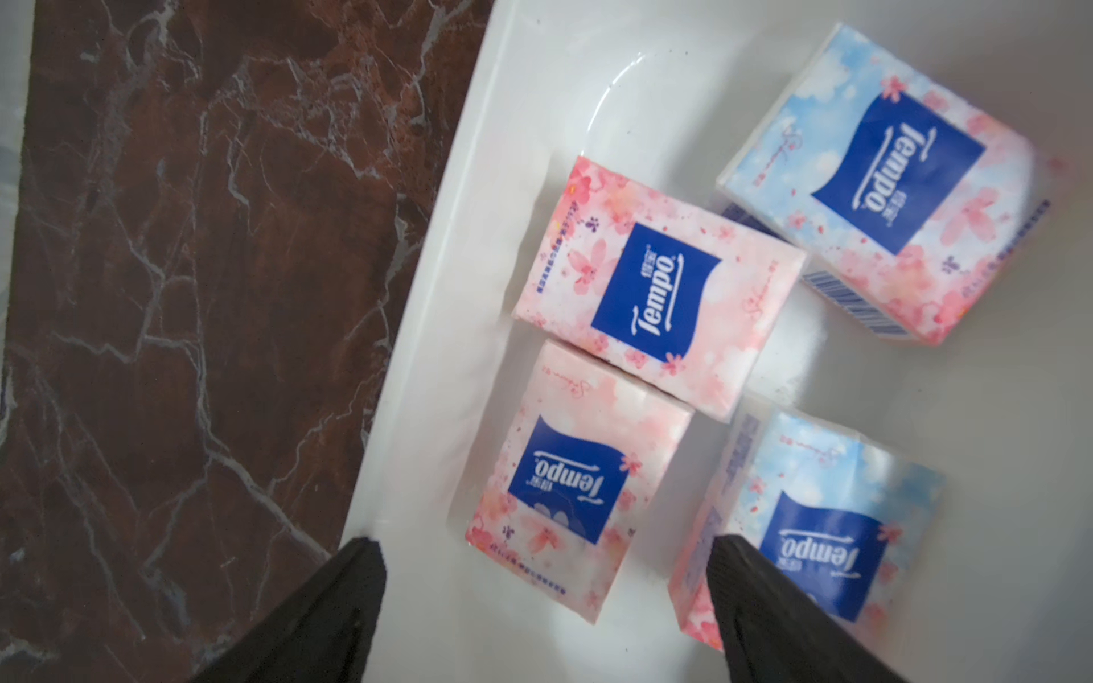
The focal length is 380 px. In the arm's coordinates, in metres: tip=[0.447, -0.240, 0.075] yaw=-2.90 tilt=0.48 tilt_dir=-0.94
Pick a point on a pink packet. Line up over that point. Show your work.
Pink packet: at (598, 430)
Going straight down, the gripper lands at: (562, 502)
Error right in the image ≈ 0.011 m
Error up in the image ≈ 0.022 m
Image right, in the arm's axes = (cos(yaw), sin(yaw)) = (cos(-2.90), sin(-2.90)) = (-0.971, -0.239)
Image up, in the arm's axes = (-sin(yaw), cos(yaw)) = (0.239, -0.971)
Move = error right × image right + error up × image up = 0.011 × (-0.971, -0.239) + 0.022 × (0.239, -0.971) = (-0.005, -0.024) m
New position = tip + move = (0.447, -0.240) + (-0.005, -0.024) = (0.442, -0.264) m
Length of the move = √((-0.005)² + (-0.024)²) = 0.025 m
Lined up before the move (within 0.02 m)? 0.025 ≥ 0.02, so no
